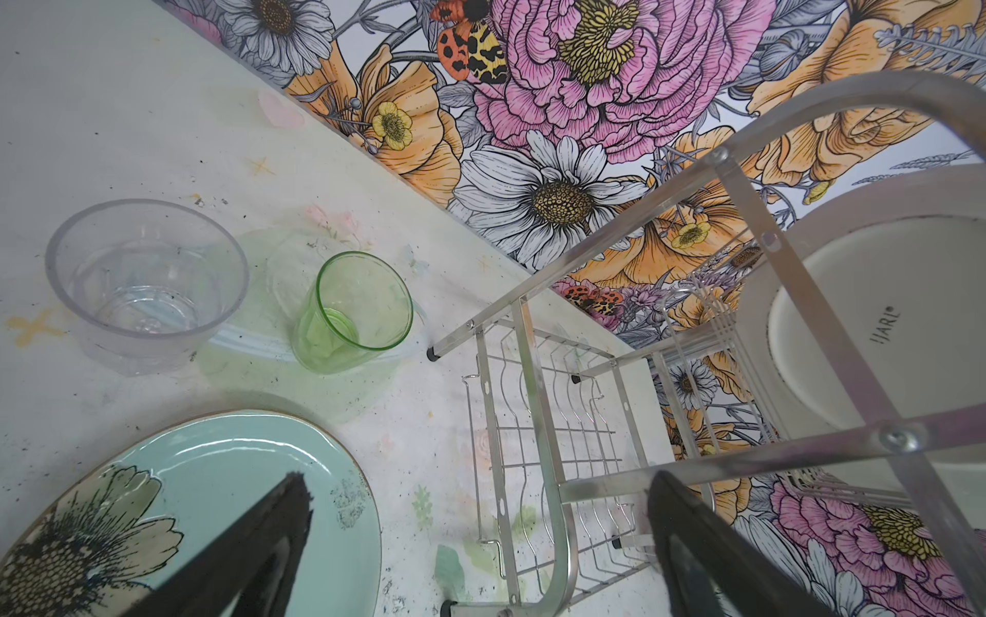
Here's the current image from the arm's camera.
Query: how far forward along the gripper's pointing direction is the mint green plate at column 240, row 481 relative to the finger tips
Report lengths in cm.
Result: 10.6 centimetres.
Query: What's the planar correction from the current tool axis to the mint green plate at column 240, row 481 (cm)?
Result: Left by 16.9 centimetres, down by 13.3 centimetres.
